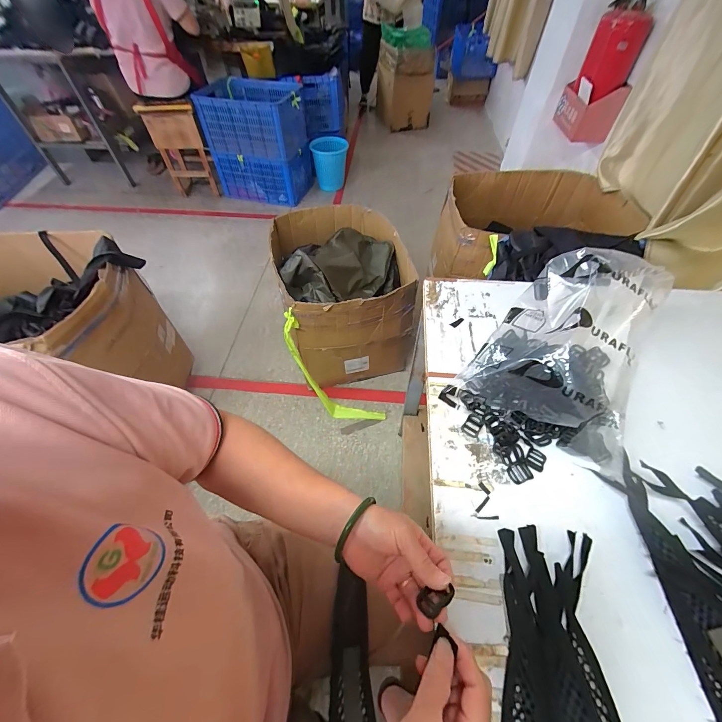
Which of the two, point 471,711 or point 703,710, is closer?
point 471,711

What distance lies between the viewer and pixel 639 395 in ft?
1.749

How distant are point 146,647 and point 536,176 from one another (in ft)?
5.719

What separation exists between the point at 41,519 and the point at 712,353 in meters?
0.901

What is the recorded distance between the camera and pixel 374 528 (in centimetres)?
33.1

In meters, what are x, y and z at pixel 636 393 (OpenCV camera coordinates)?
(0.459, 0.054, 0.535)

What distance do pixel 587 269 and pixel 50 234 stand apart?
4.230 feet

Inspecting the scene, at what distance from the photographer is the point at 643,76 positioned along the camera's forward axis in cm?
113.0

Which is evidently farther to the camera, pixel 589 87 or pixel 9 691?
pixel 589 87

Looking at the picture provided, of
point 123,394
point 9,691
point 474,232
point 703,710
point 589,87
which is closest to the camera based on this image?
point 9,691

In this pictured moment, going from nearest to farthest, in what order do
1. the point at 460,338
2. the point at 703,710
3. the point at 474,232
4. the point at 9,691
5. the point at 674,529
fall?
the point at 9,691 → the point at 703,710 → the point at 674,529 → the point at 460,338 → the point at 474,232

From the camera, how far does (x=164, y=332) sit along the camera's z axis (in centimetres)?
110.1

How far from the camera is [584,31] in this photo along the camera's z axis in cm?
131.3

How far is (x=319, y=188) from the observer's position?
7.504 ft

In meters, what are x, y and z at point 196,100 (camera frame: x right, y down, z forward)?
(-0.898, -1.418, 1.748)

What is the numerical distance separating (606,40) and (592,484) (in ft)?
5.778

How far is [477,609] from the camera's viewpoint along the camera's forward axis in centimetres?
37.8

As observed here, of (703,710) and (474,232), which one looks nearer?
(703,710)

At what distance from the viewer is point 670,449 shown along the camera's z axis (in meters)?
0.492

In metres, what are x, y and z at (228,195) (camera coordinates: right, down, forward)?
(-0.916, -1.148, 2.227)

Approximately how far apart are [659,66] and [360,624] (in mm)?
1781

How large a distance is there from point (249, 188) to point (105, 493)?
92.54 inches

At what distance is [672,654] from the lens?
349 mm
